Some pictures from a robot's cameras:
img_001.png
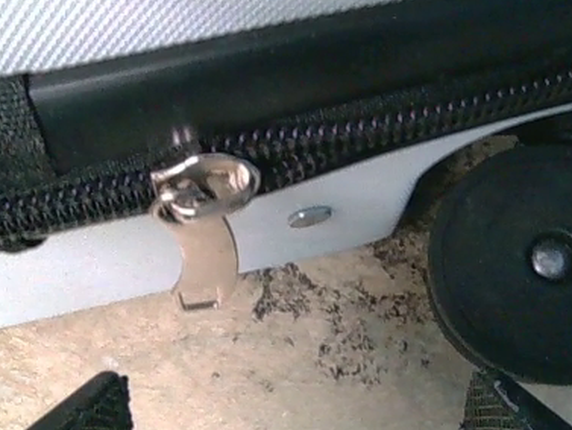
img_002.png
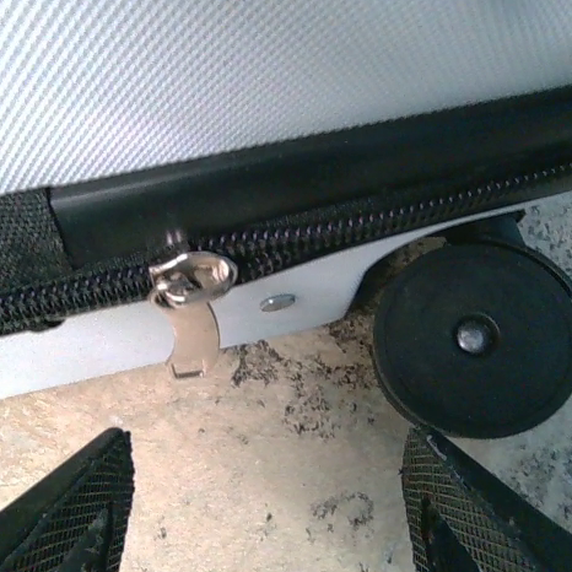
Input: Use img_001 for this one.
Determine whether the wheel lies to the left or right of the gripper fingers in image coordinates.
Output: Right.
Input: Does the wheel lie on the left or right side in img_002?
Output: Right.
